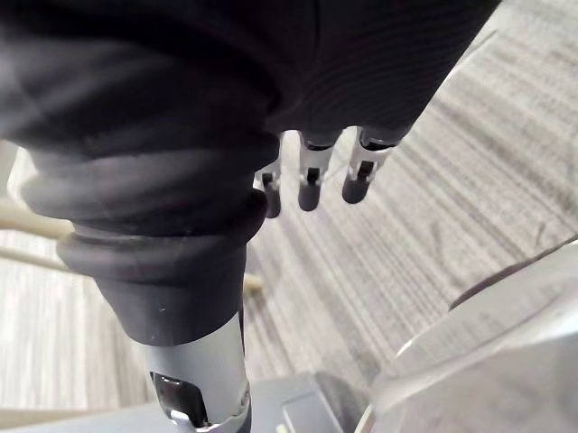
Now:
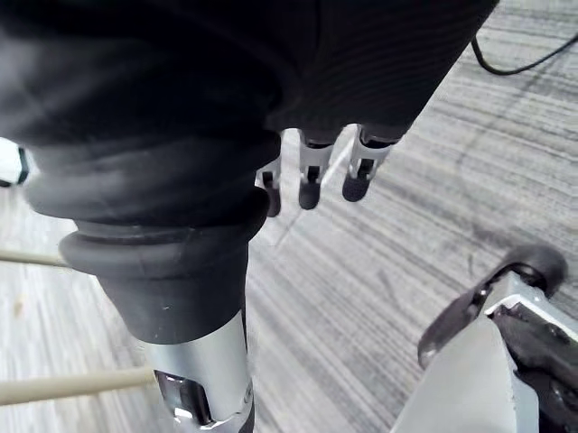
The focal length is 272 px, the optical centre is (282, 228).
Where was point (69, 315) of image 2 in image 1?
hidden
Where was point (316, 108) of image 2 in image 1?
on the gripper
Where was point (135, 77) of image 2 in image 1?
on the gripper
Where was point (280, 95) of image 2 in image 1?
on the gripper
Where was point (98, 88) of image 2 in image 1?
on the gripper
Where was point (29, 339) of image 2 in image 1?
hidden
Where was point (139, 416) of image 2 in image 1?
hidden
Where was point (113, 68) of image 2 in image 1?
on the gripper
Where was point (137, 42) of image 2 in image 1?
on the gripper
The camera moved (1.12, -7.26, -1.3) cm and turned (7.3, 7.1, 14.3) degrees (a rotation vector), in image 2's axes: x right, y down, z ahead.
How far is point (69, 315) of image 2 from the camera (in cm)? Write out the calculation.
Same point in image 1: hidden, so can't triangulate
Estimated depth ≈ 97.4 cm
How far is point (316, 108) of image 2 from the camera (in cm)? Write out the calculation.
Same point in image 1: it moves with the camera, so can't triangulate
Estimated depth ≈ 7.9 cm
